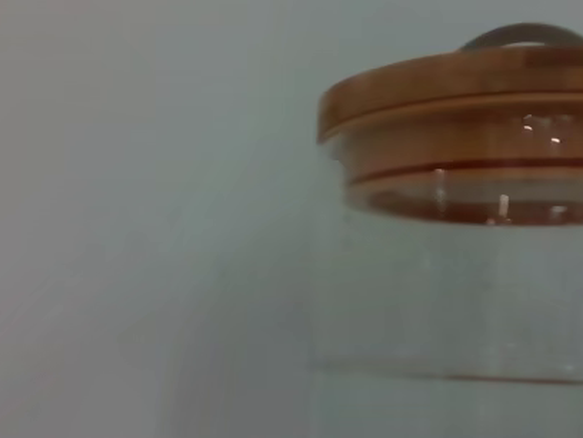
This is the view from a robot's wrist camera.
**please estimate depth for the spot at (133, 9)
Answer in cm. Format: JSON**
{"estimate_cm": 40.9}

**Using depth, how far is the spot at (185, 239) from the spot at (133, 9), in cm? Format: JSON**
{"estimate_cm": 11.0}

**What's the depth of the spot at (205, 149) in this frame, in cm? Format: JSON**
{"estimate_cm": 40.2}

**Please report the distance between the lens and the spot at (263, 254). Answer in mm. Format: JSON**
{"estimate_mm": 398}

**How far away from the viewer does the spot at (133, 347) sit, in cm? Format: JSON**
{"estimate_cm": 38.4}

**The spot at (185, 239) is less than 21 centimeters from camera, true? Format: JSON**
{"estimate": false}

